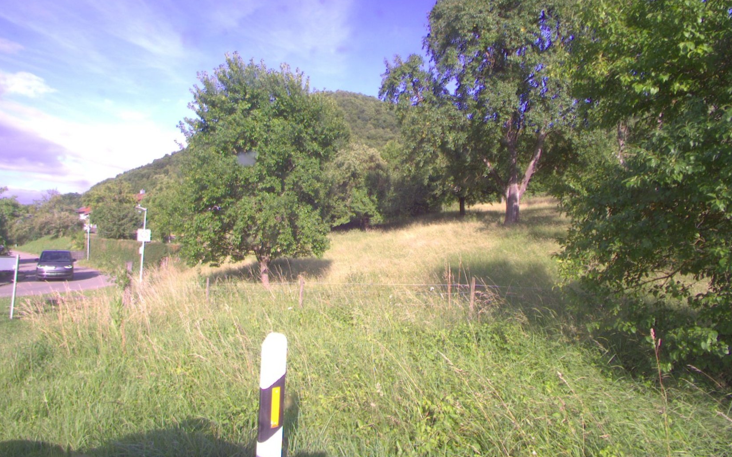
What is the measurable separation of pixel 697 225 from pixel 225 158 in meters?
12.7

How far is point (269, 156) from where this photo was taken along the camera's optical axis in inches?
516

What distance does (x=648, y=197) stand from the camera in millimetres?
4877

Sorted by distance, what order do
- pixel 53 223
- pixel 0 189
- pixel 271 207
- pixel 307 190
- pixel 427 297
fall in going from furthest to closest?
pixel 53 223, pixel 0 189, pixel 307 190, pixel 271 207, pixel 427 297

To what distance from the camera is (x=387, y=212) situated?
118 feet

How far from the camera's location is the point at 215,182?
12496 millimetres

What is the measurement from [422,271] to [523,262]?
3.56 m

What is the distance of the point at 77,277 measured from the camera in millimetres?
28840

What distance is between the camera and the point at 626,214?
462cm

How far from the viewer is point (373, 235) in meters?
33.5

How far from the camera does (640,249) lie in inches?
190

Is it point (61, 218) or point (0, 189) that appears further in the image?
point (61, 218)

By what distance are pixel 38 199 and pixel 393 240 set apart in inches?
2735

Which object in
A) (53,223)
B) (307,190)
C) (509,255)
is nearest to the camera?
(307,190)

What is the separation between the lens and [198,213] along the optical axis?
13.0 meters

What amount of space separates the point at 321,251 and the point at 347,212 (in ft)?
78.4

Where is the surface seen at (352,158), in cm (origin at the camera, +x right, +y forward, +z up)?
(-116, 3582, 549)

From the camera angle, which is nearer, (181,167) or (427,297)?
(427,297)

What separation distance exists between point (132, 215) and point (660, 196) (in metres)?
61.5

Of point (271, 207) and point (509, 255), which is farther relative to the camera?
point (509, 255)

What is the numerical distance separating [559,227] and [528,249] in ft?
18.3

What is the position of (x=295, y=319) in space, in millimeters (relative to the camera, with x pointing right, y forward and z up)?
(-1232, 7519, -1529)

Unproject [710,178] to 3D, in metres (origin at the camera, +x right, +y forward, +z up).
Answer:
(2.78, 3.63, 0.39)
